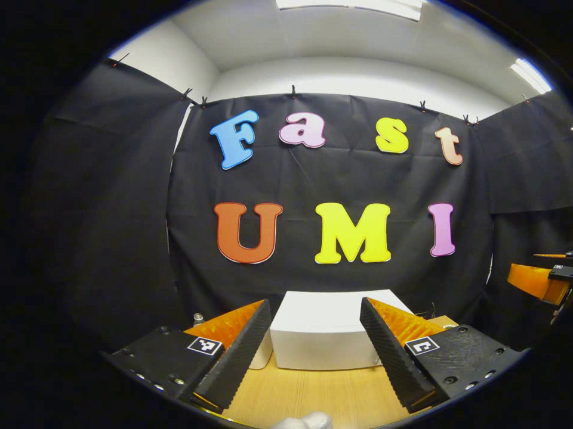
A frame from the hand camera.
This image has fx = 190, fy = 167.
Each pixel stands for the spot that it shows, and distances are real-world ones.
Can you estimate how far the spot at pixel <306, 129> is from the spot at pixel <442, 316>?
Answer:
1.351 m
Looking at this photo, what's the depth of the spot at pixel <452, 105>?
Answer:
0.735 m
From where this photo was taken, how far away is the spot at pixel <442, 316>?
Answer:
0.630 m
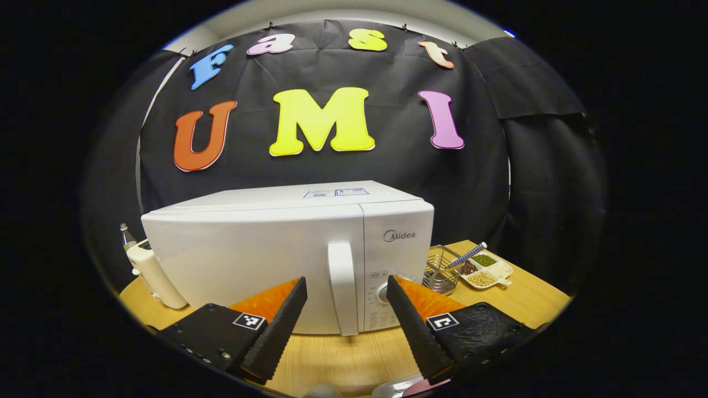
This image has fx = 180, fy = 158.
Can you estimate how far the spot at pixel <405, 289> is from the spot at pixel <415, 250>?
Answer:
0.055 m
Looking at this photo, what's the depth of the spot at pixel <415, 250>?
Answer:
0.158 m
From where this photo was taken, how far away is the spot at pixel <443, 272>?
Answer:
0.244 m
